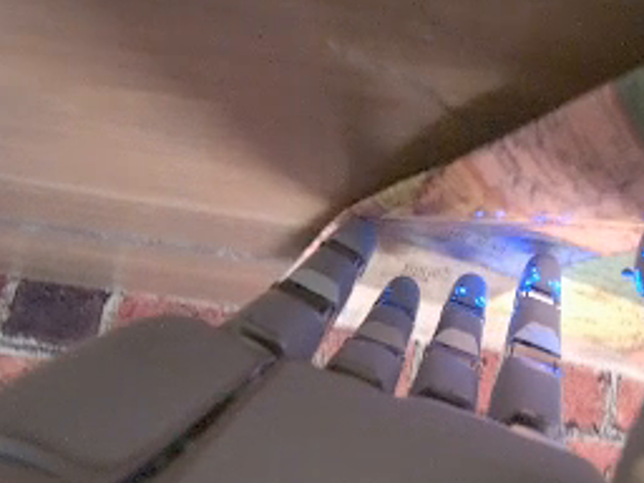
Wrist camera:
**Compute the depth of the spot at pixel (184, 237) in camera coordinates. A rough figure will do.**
It's 31 centimetres away.

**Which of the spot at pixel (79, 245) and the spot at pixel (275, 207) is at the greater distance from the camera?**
The spot at pixel (79, 245) is farther.

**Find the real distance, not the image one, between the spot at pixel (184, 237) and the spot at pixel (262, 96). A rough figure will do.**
It comes to 18 centimetres.

